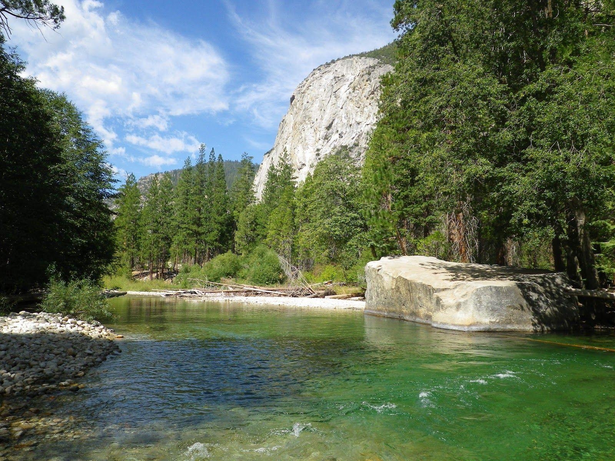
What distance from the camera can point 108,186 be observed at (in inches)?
856

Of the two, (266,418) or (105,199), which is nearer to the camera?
(266,418)

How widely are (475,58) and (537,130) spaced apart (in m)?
4.15

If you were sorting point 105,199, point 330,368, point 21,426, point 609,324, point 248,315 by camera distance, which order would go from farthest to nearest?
1. point 105,199
2. point 248,315
3. point 609,324
4. point 330,368
5. point 21,426

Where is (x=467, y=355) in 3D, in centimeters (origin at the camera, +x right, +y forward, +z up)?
(367, 834, -286)

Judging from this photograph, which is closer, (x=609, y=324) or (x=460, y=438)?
(x=460, y=438)

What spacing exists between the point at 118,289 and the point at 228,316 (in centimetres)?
2544

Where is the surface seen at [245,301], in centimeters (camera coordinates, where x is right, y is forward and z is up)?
(-454, 2642, -518)

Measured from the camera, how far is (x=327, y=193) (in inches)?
1124

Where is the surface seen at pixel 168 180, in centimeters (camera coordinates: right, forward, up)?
(-2242, 5853, 801)

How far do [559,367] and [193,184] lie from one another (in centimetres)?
6563

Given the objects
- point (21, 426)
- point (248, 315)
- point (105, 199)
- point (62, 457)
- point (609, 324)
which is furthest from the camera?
point (105, 199)

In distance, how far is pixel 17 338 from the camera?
8336 millimetres

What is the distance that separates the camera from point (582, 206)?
35.0 feet

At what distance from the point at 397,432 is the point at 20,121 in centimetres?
1690

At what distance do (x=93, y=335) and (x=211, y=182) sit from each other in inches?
2187

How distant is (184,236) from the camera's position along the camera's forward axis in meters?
56.2

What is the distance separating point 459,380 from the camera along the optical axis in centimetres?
649

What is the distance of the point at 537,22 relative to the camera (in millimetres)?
12211

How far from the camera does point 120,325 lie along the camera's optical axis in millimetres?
13984

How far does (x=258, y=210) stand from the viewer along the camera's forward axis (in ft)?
186

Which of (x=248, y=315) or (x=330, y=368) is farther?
(x=248, y=315)

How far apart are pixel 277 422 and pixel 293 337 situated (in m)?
6.49
